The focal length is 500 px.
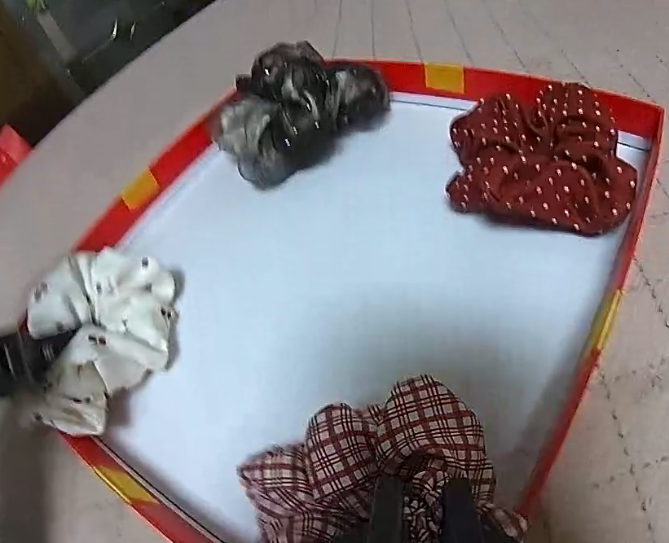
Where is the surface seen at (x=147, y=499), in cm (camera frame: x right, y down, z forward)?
(-7.1, 7.8, 15.9)

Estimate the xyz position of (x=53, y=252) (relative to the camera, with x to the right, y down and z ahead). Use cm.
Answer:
(-21.5, -2.3, 34.0)

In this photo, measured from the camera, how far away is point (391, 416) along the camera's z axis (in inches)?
5.20

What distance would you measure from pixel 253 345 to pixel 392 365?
60mm

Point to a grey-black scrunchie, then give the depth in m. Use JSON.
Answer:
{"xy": [300, 119], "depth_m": 0.249}

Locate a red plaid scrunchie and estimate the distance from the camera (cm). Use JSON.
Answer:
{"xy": [381, 452], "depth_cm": 12.7}

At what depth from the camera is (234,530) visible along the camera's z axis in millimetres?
156

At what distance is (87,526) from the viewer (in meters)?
0.181

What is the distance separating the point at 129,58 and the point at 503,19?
846 mm

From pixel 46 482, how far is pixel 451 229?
0.230 metres

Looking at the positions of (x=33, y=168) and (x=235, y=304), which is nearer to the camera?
(x=235, y=304)

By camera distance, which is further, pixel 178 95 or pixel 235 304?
pixel 178 95

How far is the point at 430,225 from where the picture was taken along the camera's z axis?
0.715 feet

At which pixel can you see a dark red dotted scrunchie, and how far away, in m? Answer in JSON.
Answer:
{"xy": [544, 159], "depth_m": 0.190}

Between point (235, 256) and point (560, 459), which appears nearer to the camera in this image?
point (560, 459)

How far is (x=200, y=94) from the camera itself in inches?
16.74

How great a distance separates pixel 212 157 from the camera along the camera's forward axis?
0.318m

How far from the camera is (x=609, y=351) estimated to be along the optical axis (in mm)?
161

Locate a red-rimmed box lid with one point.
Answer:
[632,256]

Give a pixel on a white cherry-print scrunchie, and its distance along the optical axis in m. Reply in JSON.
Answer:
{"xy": [107, 330], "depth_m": 0.206}

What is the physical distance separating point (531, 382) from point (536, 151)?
10.3 cm

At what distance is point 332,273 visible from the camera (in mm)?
216
